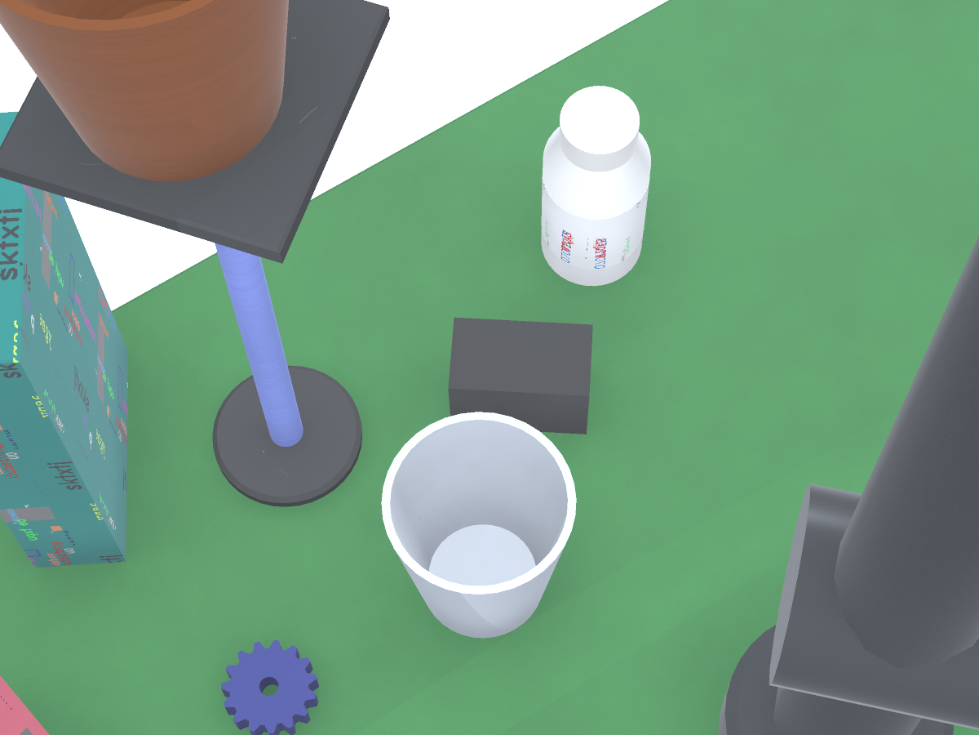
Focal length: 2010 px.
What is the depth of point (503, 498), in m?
0.761
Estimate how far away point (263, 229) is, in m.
0.547
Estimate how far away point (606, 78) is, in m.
0.873
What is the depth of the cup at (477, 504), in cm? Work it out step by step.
Real span ≈ 8.0 cm
Edge pixels: (430, 609), (516, 419)
Span in pixels = √((516 − 430)² + (609 − 419)²) = 209 px
Distance from the camera = focal length × real span ÷ span in pixels = 2010 × 8.0 ÷ 209 = 76.9 cm
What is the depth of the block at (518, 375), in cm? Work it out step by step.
Real span ≈ 5.4 cm
Edge pixels: (449, 372), (590, 379)
Span in pixels = √((590 − 449)² + (379 − 372)²) = 141 px
Distance from the camera = focal length × real span ÷ span in pixels = 2010 × 5.4 ÷ 141 = 77.0 cm
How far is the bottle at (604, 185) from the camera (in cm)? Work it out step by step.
Real span ≈ 4.1 cm
Edge pixels: (542, 184), (648, 187)
Span in pixels = √((648 − 542)² + (187 − 184)²) = 106 px
Distance from the camera = focal length × real span ÷ span in pixels = 2010 × 4.1 ÷ 106 = 77.7 cm
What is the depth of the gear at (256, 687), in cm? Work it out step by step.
Real span ≈ 3.6 cm
Edge pixels: (221, 687), (316, 687)
Span in pixels = 316 − 221 = 95 px
Distance from the camera = focal length × real span ÷ span in pixels = 2010 × 3.6 ÷ 95 = 76.2 cm
